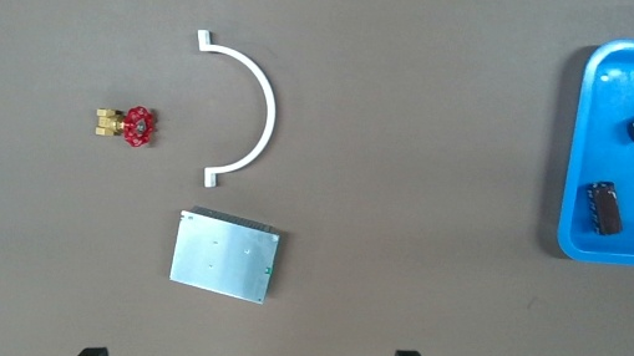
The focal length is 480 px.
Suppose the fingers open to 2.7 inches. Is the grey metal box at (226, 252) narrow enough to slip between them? no
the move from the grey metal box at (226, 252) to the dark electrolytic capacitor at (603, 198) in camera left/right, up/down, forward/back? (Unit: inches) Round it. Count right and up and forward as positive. (+18, +3, -2)
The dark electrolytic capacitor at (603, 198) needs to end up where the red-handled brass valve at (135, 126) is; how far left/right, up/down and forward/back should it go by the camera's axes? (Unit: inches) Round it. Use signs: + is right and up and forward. (-22, +4, +1)
